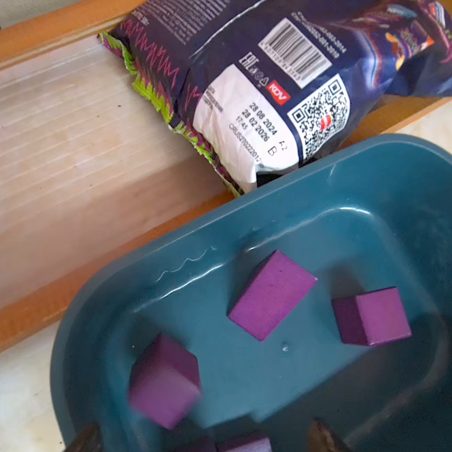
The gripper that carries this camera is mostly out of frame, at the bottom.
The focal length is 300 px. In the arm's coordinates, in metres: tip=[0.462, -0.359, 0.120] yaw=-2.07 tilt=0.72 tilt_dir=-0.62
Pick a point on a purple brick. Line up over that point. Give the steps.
Purple brick: at (280, 284)
Going straight down, the gripper lands at: (188, 395)
Error right in the image ≈ 0.053 m
Error up in the image ≈ 0.057 m
Image right, in the arm's axes = (cos(yaw), sin(yaw)) = (cos(-2.07), sin(-2.07)) = (-0.479, -0.878)
Image up, in the arm's axes = (-sin(yaw), cos(yaw)) = (0.878, -0.479)
Move = error right × image right + error up × image up = 0.053 × (-0.479, -0.878) + 0.057 × (0.878, -0.479) = (0.025, -0.074) m
New position = tip + move = (0.462, -0.359) + (0.025, -0.074) = (0.487, -0.433) m
Length of the move = √(0.025² + (-0.074)²) = 0.078 m
Lined up before the move (within 0.02 m)? 0.078 ≥ 0.02, so no
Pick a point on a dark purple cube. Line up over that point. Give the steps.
Dark purple cube: at (163, 377)
Going straight down, the gripper lands at: (188, 395)
Error right in the image ≈ -0.014 m
Error up in the image ≈ 0.008 m
Image right, in the arm's axes = (cos(yaw), sin(yaw)) = (cos(-2.07), sin(-2.07)) = (-0.479, -0.878)
Image up, in the arm's axes = (-sin(yaw), cos(yaw)) = (0.878, -0.479)
Move = error right × image right + error up × image up = -0.014 × (-0.479, -0.878) + 0.008 × (0.878, -0.479) = (0.014, 0.008) m
New position = tip + move = (0.462, -0.359) + (0.014, 0.008) = (0.476, -0.351) m
Length of the move = √(0.014² + 0.008²) = 0.016 m
Lined up before the move (within 0.02 m)? 0.016 < 0.02, so yes
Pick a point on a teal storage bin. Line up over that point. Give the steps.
Teal storage bin: at (447, 404)
Going straight down, the gripper lands at: (188, 395)
Error right in the image ≈ 0.161 m
Error up in the image ≈ -0.009 m
Image right, in the arm's axes = (cos(yaw), sin(yaw)) = (cos(-2.07), sin(-2.07)) = (-0.479, -0.878)
Image up, in the arm's axes = (-sin(yaw), cos(yaw)) = (0.878, -0.479)
Move = error right × image right + error up × image up = 0.161 × (-0.479, -0.878) + (-0.009) × (0.878, -0.479) = (-0.085, -0.137) m
New position = tip + move = (0.462, -0.359) + (-0.085, -0.137) = (0.377, -0.496) m
Length of the move = √((-0.085)² + (-0.137)²) = 0.161 m
Lined up before the move (within 0.02 m)? 0.161 ≥ 0.02, so no
